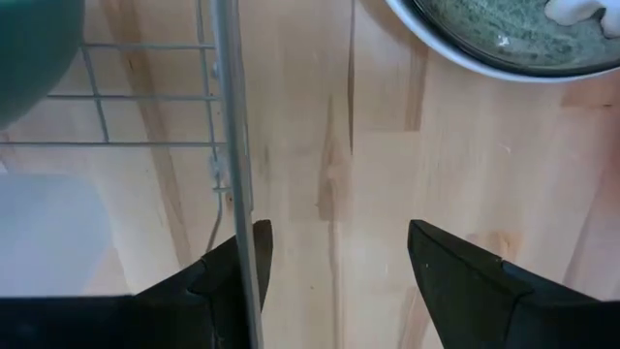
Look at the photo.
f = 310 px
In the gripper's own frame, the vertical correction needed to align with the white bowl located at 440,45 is 2.5 inches up.
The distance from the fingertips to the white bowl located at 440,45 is 4.2 inches.
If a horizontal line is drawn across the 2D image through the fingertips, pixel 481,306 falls below it.
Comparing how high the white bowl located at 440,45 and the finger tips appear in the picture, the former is higher.
